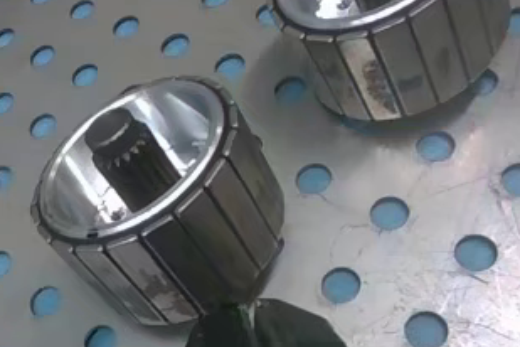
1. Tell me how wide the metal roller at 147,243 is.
4 centimetres
